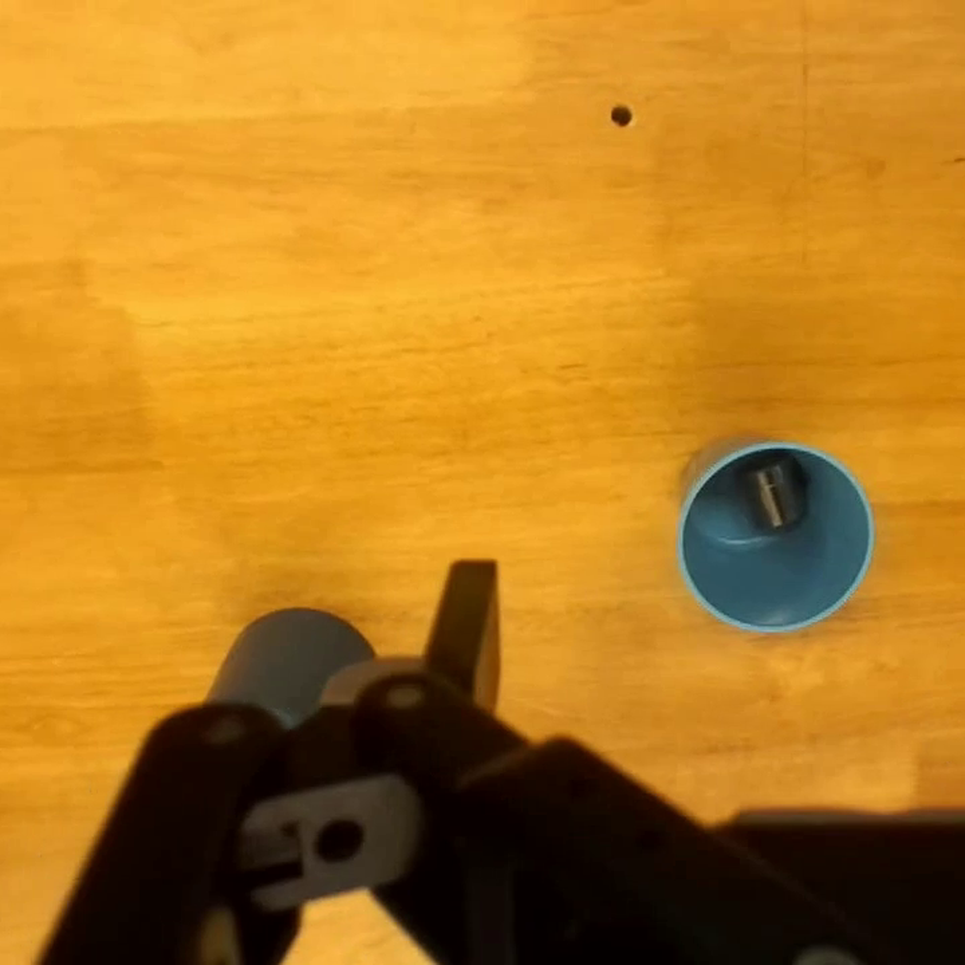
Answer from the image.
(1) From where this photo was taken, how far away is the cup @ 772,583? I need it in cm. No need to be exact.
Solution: The cup @ 772,583 sits about 43 centimeters away.
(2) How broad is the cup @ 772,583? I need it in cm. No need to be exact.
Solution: Somewhere near 9 centimeters.
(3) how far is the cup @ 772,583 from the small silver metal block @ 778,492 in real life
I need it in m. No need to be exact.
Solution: Somewhere around 0.04 meters.
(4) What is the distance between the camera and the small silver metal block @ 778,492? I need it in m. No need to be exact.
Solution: I'd estimate 0.45 meters.
